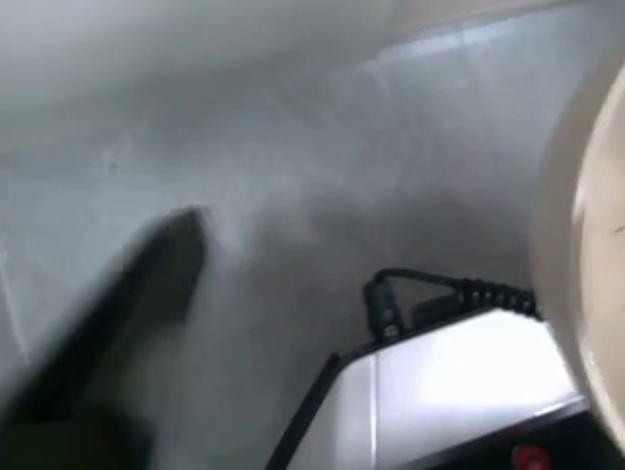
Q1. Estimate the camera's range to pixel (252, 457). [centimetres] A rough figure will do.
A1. Estimated at 68 centimetres.

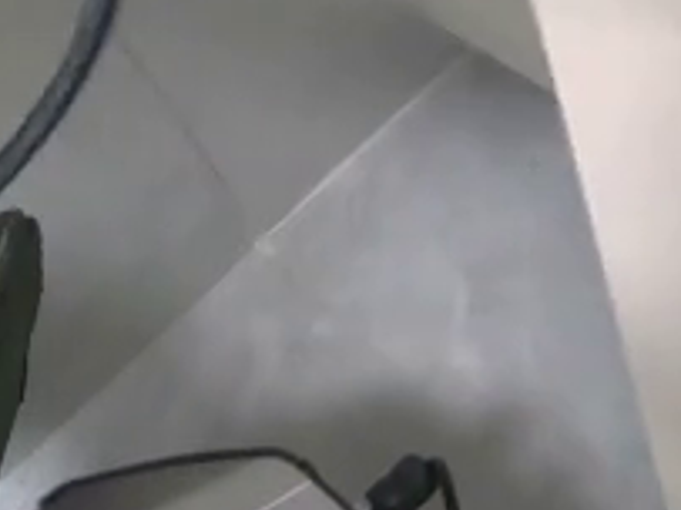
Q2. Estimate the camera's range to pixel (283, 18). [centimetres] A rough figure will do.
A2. Estimated at 86 centimetres.

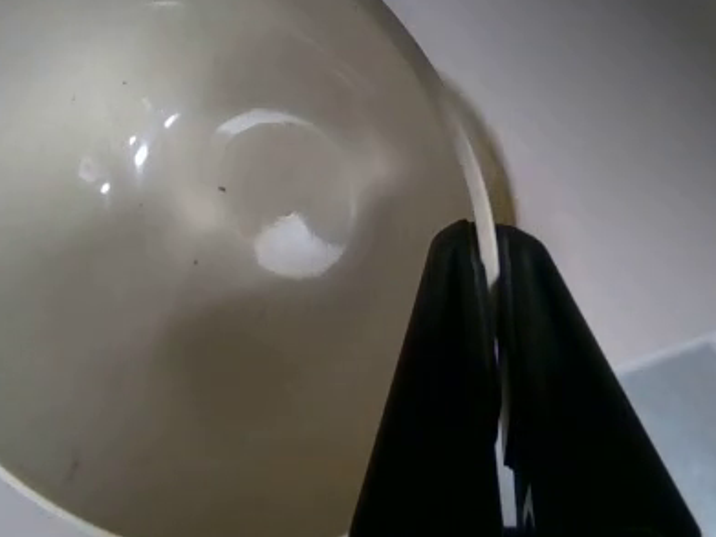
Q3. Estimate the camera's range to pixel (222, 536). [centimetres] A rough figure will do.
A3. Estimated at 15 centimetres.

